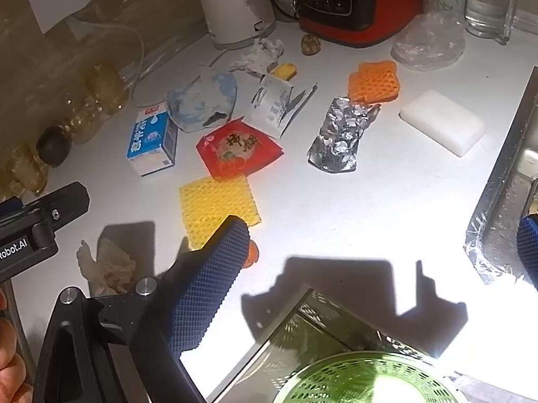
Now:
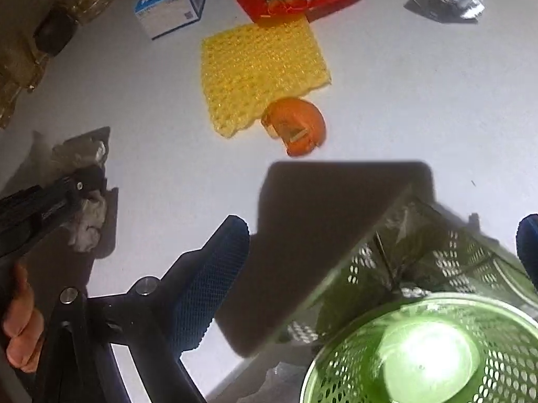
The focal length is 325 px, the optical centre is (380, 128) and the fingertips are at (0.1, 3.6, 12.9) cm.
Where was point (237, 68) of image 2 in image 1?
[204, 211]
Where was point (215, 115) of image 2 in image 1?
[194, 242]
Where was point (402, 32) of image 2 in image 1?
[304, 183]
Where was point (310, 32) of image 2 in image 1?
[248, 185]
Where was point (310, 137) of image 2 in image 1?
[249, 257]
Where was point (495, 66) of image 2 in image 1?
[363, 203]
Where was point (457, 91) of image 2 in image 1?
[335, 224]
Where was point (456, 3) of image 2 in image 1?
[342, 156]
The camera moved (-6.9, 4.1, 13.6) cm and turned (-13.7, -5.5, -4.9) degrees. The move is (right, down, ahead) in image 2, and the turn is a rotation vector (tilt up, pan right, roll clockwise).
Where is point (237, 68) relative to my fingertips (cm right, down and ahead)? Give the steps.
Same point in image 1: (204, 211)
Lens distortion: too large to triangulate
Depth by eye ≈ 21.5 cm
Right of the camera ≈ -10.3 cm
Down from the camera ≈ -4.3 cm
Offset = (right, down, depth) − fingertips = (-10.3, -4.3, 21.5) − (0.1, 3.6, 12.9) = (-10.4, -7.9, 8.6) cm
Would closing now pinch that exact spot? no
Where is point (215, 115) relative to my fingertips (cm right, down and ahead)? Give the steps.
Same point in image 1: (194, 242)
Lens distortion: too large to triangulate
Depth by eye ≈ 19.7 cm
Right of the camera ≈ -11.0 cm
Down from the camera ≈ -0.8 cm
Offset = (right, down, depth) − fingertips = (-11.0, -0.8, 19.7) − (0.1, 3.6, 12.9) = (-11.1, -4.4, 6.8) cm
Would closing now pinch that exact spot? no
